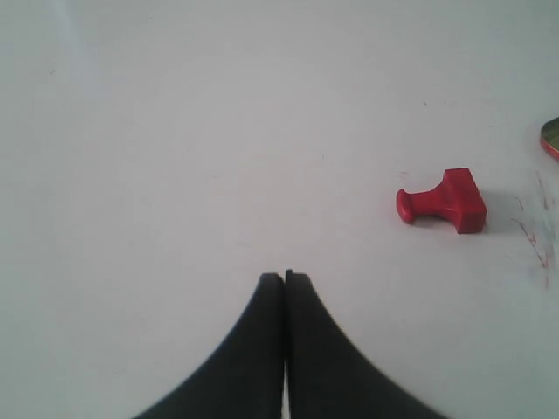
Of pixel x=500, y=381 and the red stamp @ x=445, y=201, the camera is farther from the red stamp @ x=445, y=201.
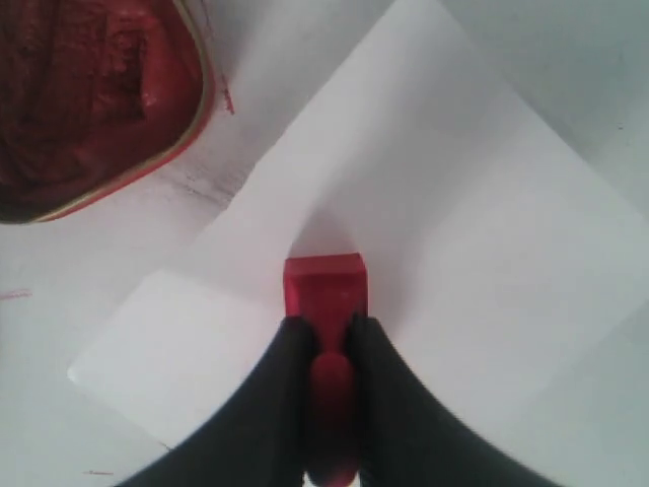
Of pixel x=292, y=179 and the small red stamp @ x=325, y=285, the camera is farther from pixel x=292, y=179.
